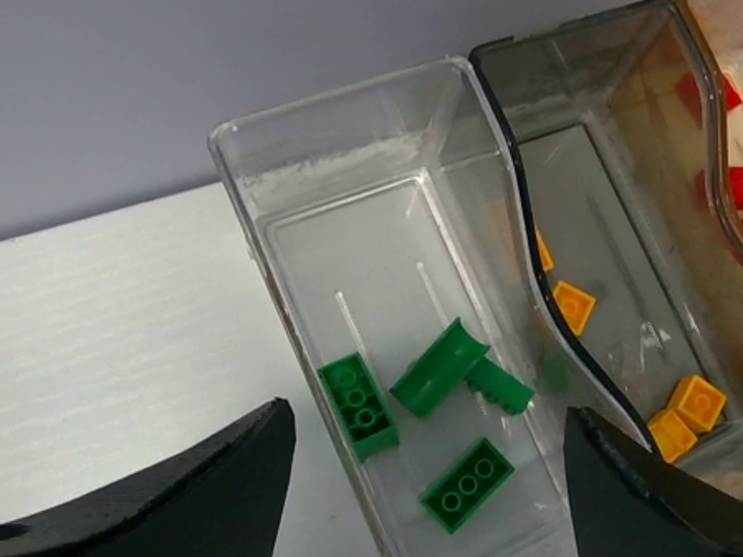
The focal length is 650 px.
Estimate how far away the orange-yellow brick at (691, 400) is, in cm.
24.2
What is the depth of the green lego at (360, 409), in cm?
22.3
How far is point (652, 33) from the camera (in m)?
0.228
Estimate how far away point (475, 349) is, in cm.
22.4
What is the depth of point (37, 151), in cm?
18.4
